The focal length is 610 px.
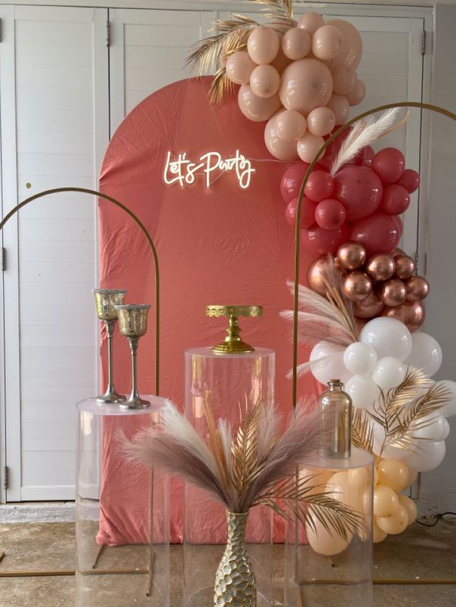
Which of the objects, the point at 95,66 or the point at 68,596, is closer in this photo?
the point at 68,596

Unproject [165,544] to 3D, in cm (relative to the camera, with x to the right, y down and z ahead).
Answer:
(-22, 84, 210)

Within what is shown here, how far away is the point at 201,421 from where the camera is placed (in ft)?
7.32

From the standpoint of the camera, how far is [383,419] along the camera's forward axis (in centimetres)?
242

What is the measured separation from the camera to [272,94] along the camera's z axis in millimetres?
2535

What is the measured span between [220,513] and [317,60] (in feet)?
6.56

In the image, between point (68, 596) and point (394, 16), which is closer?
point (68, 596)

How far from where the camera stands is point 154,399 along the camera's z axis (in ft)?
7.10

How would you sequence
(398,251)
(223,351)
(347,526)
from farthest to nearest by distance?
(398,251) > (223,351) > (347,526)

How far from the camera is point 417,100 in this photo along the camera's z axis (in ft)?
9.74

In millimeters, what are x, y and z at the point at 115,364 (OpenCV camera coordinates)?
(-523, 282, 2819)

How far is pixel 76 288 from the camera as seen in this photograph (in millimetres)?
2967

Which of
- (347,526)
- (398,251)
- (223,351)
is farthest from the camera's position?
(398,251)

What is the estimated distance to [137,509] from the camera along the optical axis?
2.15 meters

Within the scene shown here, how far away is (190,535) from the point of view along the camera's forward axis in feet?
7.40

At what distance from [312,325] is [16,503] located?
5.60 ft

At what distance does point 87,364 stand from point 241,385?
3.38 feet

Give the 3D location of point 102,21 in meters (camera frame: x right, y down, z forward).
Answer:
(-0.59, -1.32, 2.90)

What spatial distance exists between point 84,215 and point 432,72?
1.81 m

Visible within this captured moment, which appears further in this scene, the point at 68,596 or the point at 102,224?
the point at 102,224

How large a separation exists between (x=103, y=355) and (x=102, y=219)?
2.06 feet

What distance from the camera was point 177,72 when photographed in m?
2.91

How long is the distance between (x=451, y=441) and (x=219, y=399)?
1.45m
